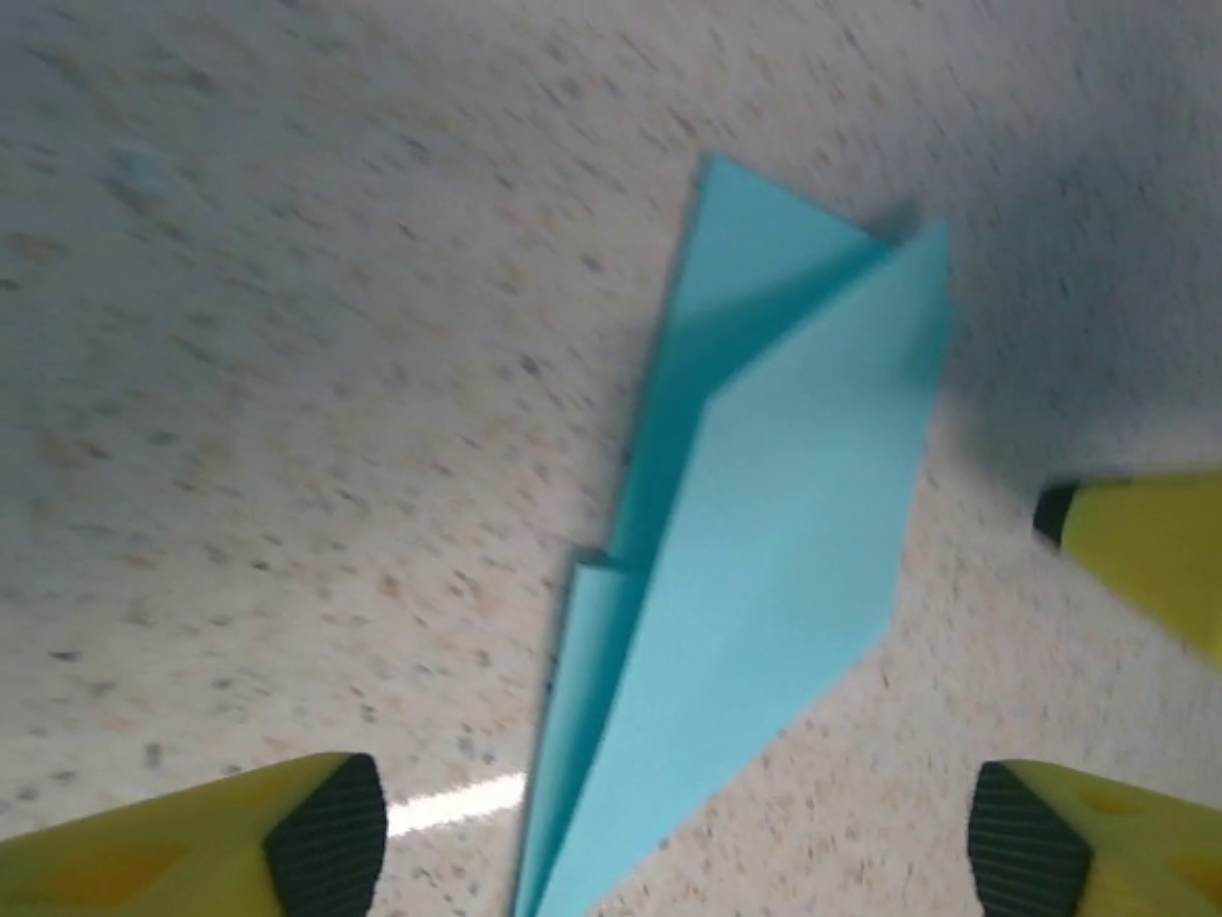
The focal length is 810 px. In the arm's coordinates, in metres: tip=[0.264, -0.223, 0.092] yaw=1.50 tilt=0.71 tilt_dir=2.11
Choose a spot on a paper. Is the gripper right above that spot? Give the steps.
Paper: pixel (740, 587)
Spot straight below the gripper: (441, 639)
Offset right in the picture ~ 0.072 m
Offset up in the picture ~ 0.004 m
Picture right, in the arm's axes = (cos(yaw), sin(yaw)) = (cos(1.50), sin(1.50)) = (0.071, 0.997)
Picture up, in the arm's axes = (-sin(yaw), cos(yaw)) = (-0.997, 0.071)
Move = offset right * picture right + offset up * picture up = 0.072 * (0.071, 0.997) + 0.004 * (-0.997, 0.071) = (0.001, 0.072) m
New position = tip + move = (0.264, -0.223) + (0.001, 0.072) = (0.265, -0.151) m
Distance to move = sqrt(0.001**2 + 0.072**2) = 0.072 m
Lined up (within 0.02 m)? 0.072 >= 0.02, so no
